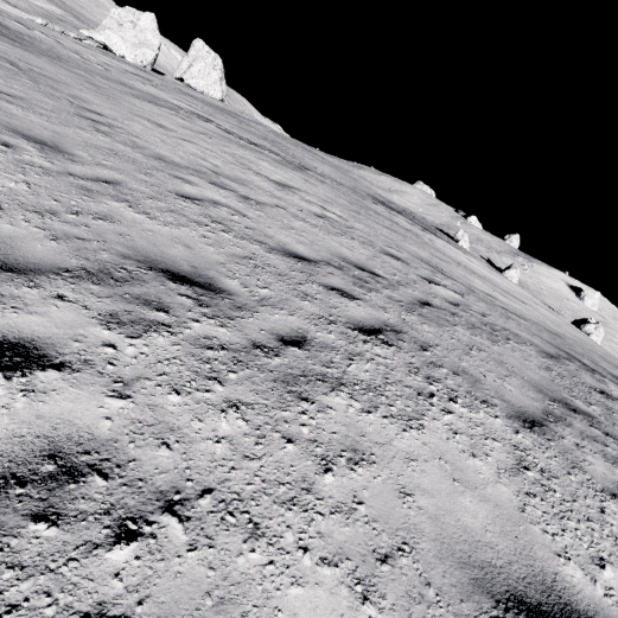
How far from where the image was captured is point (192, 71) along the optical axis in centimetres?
5016

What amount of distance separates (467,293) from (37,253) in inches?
360

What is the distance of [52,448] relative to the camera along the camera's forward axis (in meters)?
2.13

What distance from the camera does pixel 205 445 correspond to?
8.32 ft

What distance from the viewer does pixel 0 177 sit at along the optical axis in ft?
14.9

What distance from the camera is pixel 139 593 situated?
5.74 ft

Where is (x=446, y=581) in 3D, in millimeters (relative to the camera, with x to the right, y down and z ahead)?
(859, 1701, 2407)

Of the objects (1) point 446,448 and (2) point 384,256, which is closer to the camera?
(1) point 446,448

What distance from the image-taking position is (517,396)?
519 centimetres

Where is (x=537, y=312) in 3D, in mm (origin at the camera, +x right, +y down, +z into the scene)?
(8983, 127, 14909)

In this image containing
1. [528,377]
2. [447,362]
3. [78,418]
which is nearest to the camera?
[78,418]

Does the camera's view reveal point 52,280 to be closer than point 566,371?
Yes

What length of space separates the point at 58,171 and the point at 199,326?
3757 millimetres

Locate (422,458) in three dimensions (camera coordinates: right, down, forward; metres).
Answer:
(0.97, 1.27, 3.27)

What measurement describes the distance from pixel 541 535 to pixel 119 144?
9.18 metres

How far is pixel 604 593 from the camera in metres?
2.85

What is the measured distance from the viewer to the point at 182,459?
7.82 feet

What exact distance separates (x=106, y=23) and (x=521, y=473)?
53.9 meters

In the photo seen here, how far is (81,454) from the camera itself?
85.1 inches

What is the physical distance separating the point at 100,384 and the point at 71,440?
47cm

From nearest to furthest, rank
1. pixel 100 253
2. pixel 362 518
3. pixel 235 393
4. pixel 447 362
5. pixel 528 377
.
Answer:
pixel 362 518
pixel 235 393
pixel 100 253
pixel 447 362
pixel 528 377

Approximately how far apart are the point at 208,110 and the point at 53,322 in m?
19.8

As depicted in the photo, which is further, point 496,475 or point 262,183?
point 262,183
